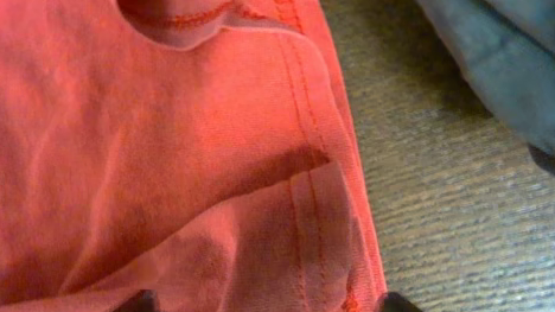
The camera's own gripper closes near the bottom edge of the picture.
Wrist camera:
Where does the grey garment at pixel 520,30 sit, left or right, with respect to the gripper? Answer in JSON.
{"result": "right"}
